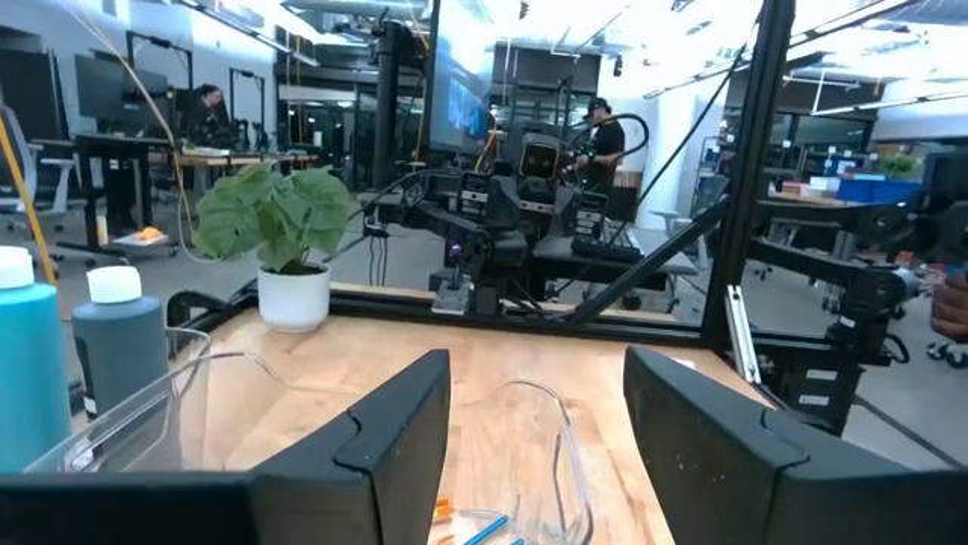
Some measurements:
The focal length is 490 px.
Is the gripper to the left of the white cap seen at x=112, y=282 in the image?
Nope
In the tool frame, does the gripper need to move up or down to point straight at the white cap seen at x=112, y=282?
Down
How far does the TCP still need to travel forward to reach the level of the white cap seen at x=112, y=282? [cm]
19.9 centimetres
